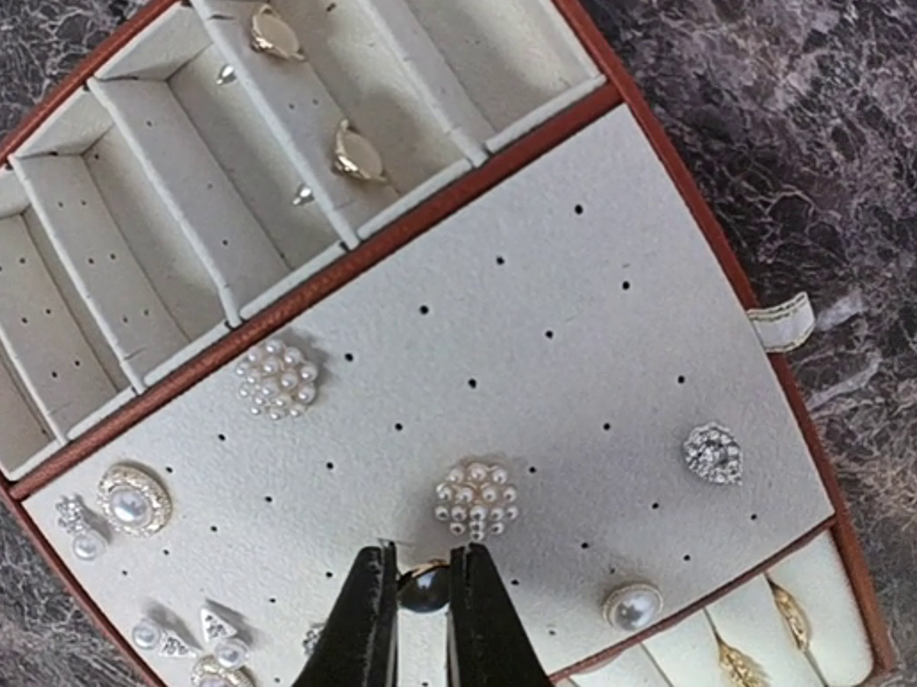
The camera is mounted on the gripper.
Input: Looking at a transparency of this image from the side where it reads correctly, is the round pearl stud at column 632, row 606 to the left or right?
Output: right
Input: Suppose a fan blew on the round pearl stud at column 632, row 606 from the side that faces away from the centre of the picture. Which way would it get pushed, left or right?
Output: left
